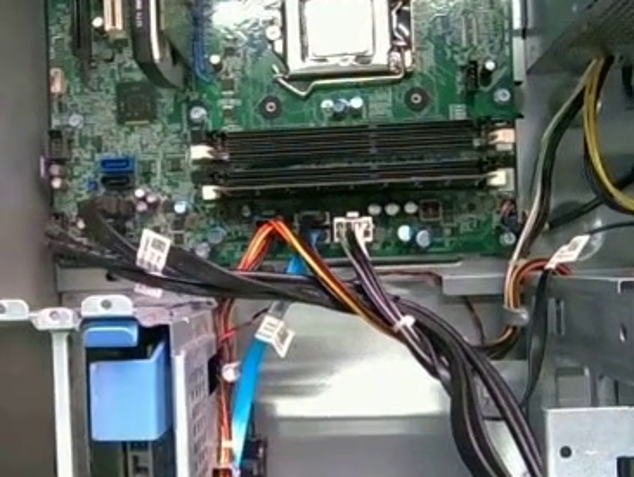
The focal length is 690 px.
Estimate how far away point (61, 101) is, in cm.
36.8
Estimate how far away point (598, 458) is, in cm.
20.5
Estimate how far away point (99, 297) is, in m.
0.222
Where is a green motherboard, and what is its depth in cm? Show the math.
Position in the image: (281, 21)
Opposite edges: (51, 56), (511, 56)
Span in the image = 511 − 51 = 460 px
True span ≈ 24.3 cm
Depth = focal length × true span / span in the image = 690 × 24.3 / 460 = 36.5 cm
